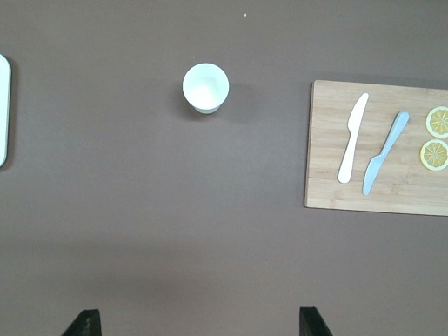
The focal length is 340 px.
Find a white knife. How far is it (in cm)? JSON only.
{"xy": [344, 174], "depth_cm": 62.7}
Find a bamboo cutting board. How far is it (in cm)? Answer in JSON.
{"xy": [410, 189], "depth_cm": 63.2}
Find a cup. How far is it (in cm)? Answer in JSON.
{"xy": [205, 81], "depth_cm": 57.2}
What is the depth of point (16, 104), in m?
0.627
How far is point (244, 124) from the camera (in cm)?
63.7
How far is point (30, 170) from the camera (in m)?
0.628
